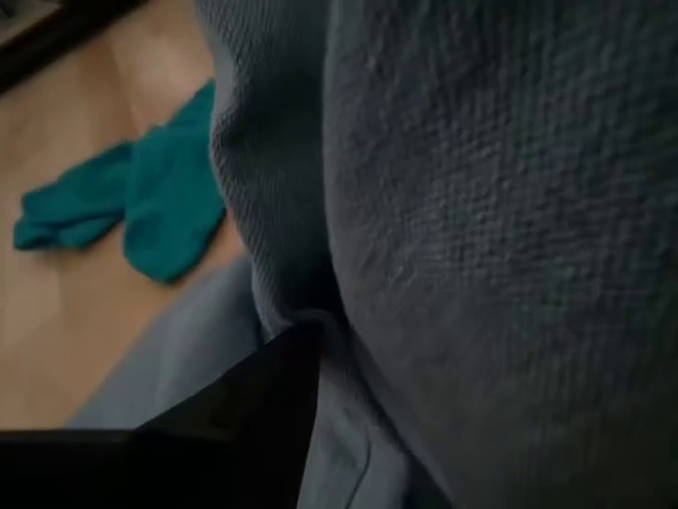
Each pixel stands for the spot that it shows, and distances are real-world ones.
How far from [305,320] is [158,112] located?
36.4cm

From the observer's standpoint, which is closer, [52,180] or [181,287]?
[181,287]

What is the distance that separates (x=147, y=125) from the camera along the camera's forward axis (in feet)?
1.31

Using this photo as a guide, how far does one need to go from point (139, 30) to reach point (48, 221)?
280 mm

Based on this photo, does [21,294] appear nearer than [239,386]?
No

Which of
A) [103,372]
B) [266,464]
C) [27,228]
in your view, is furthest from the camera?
[27,228]

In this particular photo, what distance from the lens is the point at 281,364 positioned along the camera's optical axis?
7.8cm

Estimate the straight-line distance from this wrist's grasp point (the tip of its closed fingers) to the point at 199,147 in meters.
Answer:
0.25

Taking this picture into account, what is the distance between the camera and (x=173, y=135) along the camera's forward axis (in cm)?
32.0

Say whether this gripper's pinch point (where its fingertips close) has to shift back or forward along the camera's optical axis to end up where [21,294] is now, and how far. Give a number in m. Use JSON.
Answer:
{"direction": "forward", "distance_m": 0.227}

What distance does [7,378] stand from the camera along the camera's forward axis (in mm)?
294

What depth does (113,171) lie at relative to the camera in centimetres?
32.2

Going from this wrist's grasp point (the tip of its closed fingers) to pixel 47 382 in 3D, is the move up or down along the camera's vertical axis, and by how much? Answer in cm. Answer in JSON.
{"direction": "down", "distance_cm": 5.8}

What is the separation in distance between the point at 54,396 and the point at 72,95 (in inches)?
13.54

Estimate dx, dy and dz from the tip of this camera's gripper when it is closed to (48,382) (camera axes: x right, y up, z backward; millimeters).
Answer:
(-189, -58, -172)

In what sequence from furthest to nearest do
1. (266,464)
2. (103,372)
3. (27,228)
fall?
(27,228)
(103,372)
(266,464)

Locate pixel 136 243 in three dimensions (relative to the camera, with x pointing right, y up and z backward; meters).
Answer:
(-0.128, 0.007, -0.293)

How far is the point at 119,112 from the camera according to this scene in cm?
42.8

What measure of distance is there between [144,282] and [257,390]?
0.26 metres

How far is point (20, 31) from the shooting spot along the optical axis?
0.56 meters

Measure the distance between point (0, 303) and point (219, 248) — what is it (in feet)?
0.61

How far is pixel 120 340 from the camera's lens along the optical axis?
0.28 metres

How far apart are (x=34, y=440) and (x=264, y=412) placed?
0.03m

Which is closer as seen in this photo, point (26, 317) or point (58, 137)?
point (26, 317)

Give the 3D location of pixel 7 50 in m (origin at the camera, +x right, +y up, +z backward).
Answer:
(-0.386, 0.238, -0.543)

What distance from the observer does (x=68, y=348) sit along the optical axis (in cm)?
29.0

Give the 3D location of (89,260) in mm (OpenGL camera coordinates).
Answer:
(-177, -5, -330)
